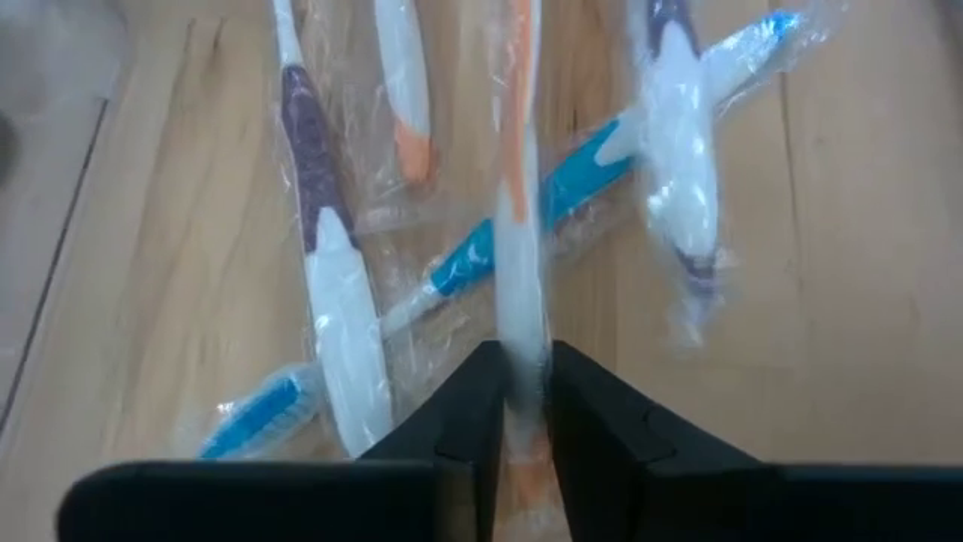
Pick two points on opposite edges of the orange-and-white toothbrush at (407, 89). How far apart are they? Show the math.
Actual span ≈ 1.1 cm
Edge pixels: (387, 93), (427, 86)
Span in pixels = √((427 - 387)² + (93 - 86)²) = 41 px
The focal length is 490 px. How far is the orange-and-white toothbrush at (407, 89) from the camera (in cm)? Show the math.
Distance from the camera = focal length · actual span / span in pixels = 490 · 1.1 / 41 = 13.1 cm
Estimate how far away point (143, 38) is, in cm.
14.8
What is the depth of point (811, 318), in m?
0.112
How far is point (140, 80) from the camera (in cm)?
14.4
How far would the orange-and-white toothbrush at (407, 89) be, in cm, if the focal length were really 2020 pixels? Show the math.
Distance from the camera = focal length · actual span / span in pixels = 2020 · 1.1 / 41 = 54.2 cm
